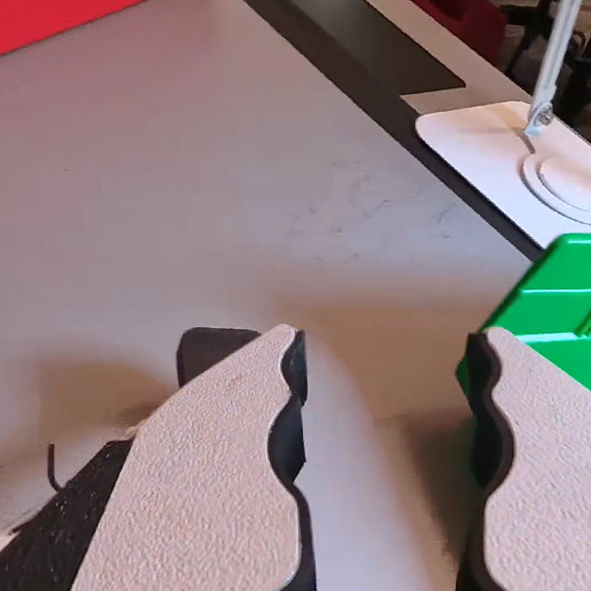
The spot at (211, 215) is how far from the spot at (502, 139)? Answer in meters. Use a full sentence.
Between the spot at (502, 139) and the spot at (211, 215), the distance is 0.263 meters.

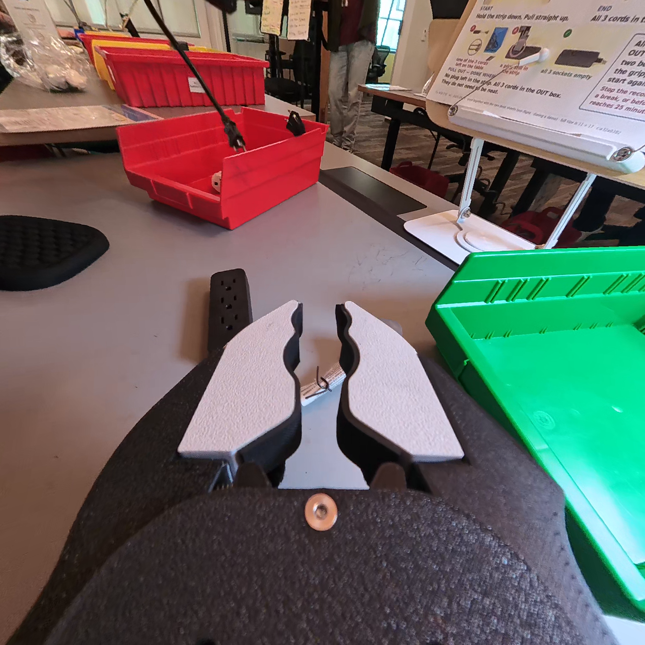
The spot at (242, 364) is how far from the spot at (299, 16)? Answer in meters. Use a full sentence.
Between the spot at (299, 16) and the spot at (242, 364), the distance is 3.119 meters.

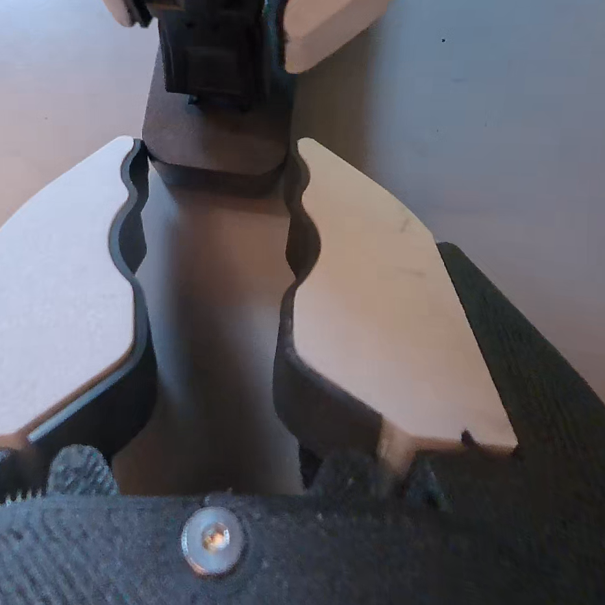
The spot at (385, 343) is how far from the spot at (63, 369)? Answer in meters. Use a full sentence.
Between the spot at (63, 369) and the spot at (385, 343), the distance is 0.045 meters.

